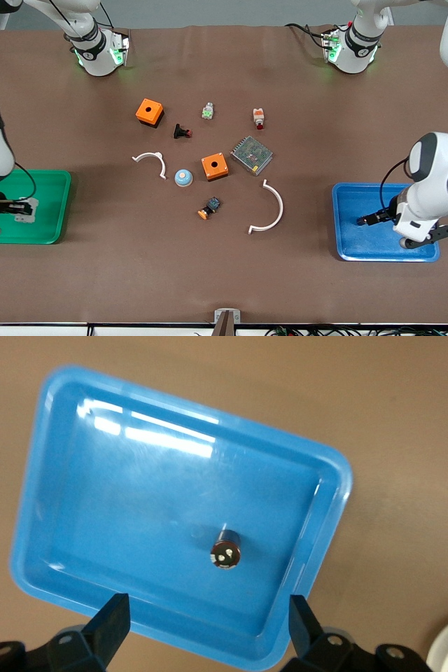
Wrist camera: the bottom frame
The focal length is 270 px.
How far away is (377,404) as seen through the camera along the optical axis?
0.917 feet

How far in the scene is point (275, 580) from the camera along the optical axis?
317 mm

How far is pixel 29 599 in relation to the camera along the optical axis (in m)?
0.344

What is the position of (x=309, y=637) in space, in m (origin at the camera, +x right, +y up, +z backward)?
(0.035, -0.055, -0.114)

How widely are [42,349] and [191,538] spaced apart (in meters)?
0.262

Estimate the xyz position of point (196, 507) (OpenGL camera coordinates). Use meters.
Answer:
(-0.033, -0.001, -0.309)

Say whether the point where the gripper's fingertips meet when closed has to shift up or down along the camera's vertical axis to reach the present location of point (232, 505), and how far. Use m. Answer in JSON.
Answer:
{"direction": "up", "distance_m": 0.064}

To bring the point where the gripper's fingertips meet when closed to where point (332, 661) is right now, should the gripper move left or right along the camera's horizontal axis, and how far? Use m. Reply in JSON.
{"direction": "right", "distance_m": 0.046}

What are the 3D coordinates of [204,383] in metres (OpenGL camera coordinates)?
(-0.024, 0.131, -0.288)

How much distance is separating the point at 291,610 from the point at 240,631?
21.2 centimetres

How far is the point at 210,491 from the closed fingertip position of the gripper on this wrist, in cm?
16.2

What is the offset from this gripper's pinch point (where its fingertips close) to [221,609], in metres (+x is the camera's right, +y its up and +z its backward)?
(0.005, -0.062, -0.164)

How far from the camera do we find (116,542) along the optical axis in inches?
12.75

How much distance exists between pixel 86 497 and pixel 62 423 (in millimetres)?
85

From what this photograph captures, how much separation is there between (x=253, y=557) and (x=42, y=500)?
0.250 metres

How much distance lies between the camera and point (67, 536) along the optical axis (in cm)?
32.7

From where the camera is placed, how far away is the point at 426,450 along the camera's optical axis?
0.932 feet

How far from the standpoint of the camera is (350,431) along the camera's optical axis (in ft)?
0.938

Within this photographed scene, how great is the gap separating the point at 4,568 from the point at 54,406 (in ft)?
0.712

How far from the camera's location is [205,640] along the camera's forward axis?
0.315 meters

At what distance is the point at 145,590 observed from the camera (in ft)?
1.089

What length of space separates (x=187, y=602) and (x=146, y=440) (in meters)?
0.197
